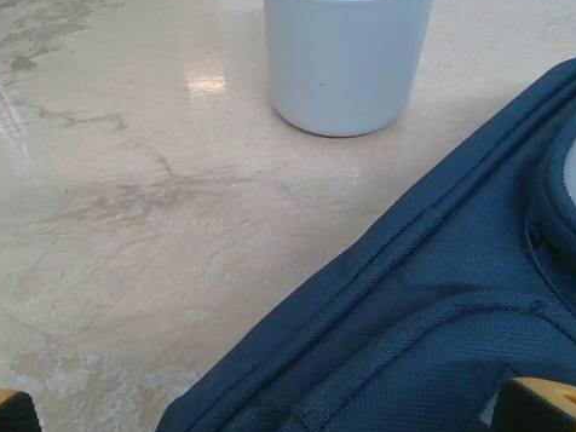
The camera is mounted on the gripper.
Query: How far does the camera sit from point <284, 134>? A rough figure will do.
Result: 10 in
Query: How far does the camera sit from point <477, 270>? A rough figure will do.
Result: 5 in
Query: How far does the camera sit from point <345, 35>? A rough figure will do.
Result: 8 in
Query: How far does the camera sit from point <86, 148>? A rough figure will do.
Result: 10 in
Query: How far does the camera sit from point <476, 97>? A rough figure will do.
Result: 10 in
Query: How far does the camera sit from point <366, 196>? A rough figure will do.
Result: 9 in
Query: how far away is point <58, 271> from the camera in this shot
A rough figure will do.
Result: 8 in
